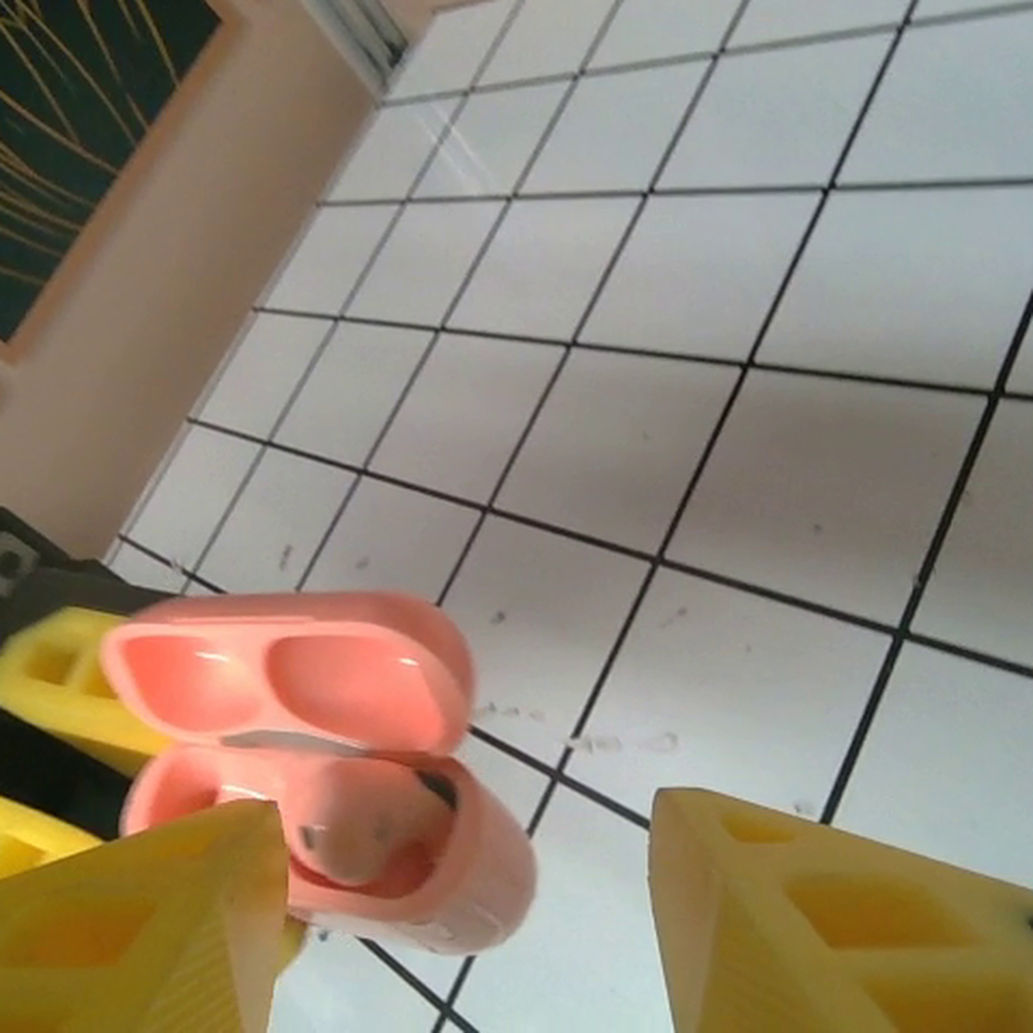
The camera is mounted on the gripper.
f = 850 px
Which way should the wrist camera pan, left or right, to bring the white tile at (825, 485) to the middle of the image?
Right
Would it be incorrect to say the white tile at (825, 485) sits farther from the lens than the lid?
No
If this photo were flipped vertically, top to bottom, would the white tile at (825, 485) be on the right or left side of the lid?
Right
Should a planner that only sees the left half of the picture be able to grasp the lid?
Yes
